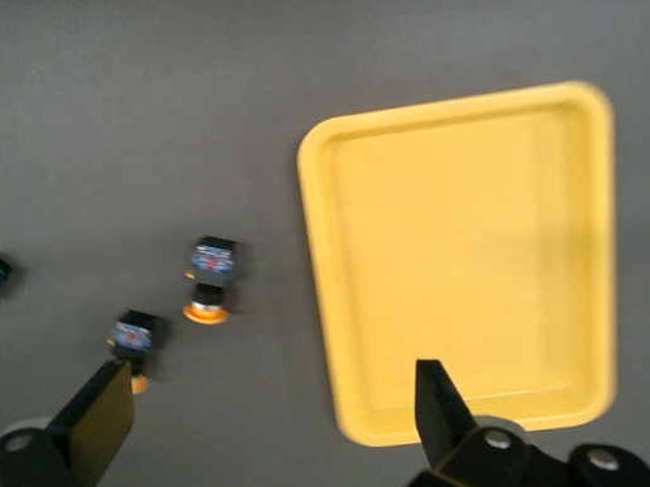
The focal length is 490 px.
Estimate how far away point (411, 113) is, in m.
0.410
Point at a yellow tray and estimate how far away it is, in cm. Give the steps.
Location: (460, 214)
Endpoints: (318, 290), (611, 248)
Span in pixels = sqrt((611 - 318)^2 + (290 - 248)^2) = 296 px
Physical span ≈ 26.8 cm
Distance from the camera = focal length * physical span / span in pixels = 490 * 26.8 / 296 = 44.4 cm
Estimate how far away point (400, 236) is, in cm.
46.4
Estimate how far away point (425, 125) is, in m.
0.429
